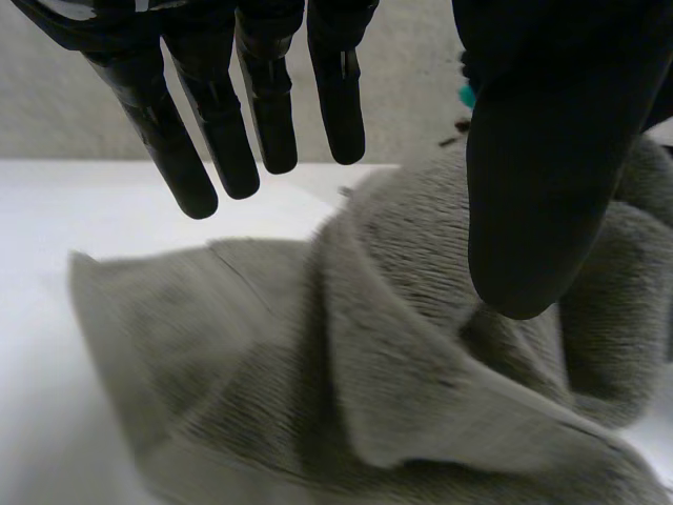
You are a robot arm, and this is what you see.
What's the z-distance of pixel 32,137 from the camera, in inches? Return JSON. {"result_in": 23.0}
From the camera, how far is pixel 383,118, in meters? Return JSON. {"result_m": 0.911}
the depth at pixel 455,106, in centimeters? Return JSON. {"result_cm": 101.8}
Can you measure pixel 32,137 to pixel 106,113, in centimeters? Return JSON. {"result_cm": 10.5}
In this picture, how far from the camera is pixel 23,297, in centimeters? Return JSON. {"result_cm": 25.8}
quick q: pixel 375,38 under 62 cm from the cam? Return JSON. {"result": false}
